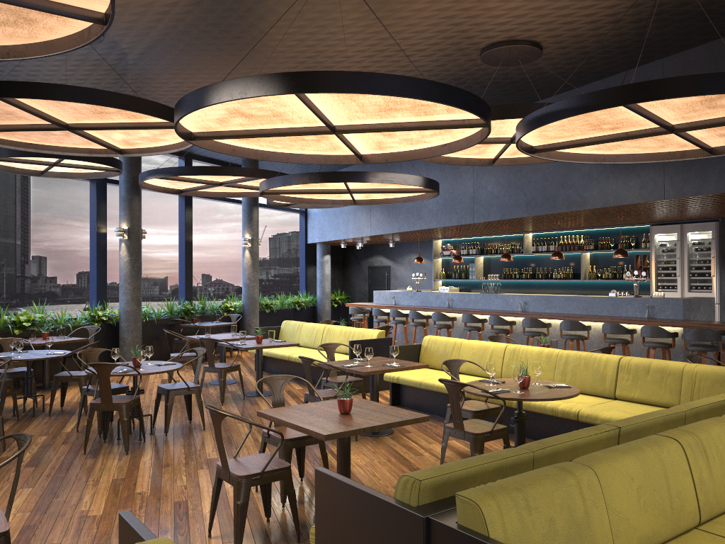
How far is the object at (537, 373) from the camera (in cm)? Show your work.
Endpoints: (536, 361), (537, 385)
Actual size ≈ 22.1 cm
Size in the image = √((537 - 536)² + (385 - 361)²) = 24 px
Focal length ≈ 630 px
Distance from the camera = focal length · actual size / size in the image = 630 · 22.1 / 24 = 580.1 cm
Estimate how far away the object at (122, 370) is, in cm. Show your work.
Endpoints: (111, 372), (135, 370)
Actual size ≈ 25.6 cm
Size in the image = √((135 - 111)² + (372 - 370)²) = 24 px
Distance from the camera = focal length · actual size / size in the image = 630 · 25.6 / 24 = 672.0 cm
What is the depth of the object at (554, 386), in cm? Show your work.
Endpoints: (543, 386), (570, 385)
Actual size ≈ 24.1 cm
Size in the image = √((570 - 543)² + (386 - 385)²) = 27 px
Distance from the camera = focal length · actual size / size in the image = 630 · 24.1 / 27 = 562.3 cm
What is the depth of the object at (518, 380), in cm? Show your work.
Endpoints: (518, 366), (518, 393)
Actual size ≈ 22.6 cm
Size in the image = 393 - 366 = 27 px
Distance from the camera = focal length · actual size / size in the image = 630 · 22.6 / 27 = 527.3 cm
